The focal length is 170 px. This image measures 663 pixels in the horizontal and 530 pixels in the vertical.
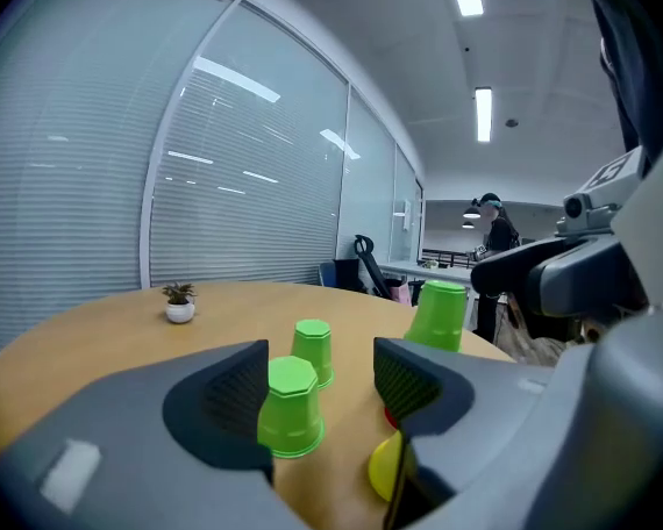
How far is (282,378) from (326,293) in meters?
0.558

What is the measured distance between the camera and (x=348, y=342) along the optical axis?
0.336 m

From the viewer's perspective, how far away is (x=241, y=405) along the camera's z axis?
6.2 cm

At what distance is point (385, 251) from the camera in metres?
2.038

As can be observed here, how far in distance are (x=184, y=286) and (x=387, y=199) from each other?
2.074 m

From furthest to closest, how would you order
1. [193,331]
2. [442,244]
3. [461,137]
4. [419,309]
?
1. [442,244]
2. [461,137]
3. [193,331]
4. [419,309]

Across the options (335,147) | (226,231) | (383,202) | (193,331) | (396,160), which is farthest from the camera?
(396,160)

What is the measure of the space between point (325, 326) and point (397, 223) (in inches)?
91.38

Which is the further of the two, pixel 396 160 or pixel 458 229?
pixel 458 229

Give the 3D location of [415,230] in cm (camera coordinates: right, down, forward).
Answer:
(168.0, -67.4, 327.3)

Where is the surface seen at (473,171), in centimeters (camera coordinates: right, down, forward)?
(309.9, -199.3, 291.7)

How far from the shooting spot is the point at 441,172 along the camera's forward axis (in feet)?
11.023

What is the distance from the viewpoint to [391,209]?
2.051m

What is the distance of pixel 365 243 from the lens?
4.252 feet

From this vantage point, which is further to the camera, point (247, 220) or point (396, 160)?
point (396, 160)

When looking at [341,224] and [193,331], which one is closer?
[193,331]

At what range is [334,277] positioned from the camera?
113.1 cm

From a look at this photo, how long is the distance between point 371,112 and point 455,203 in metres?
3.327

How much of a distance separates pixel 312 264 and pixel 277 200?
1.484ft

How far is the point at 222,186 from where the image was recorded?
2.079 feet

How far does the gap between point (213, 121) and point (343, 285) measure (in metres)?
1.137

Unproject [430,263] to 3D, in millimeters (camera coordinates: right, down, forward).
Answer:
(1097, -13, 1798)

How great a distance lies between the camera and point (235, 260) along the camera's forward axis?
73.5 centimetres
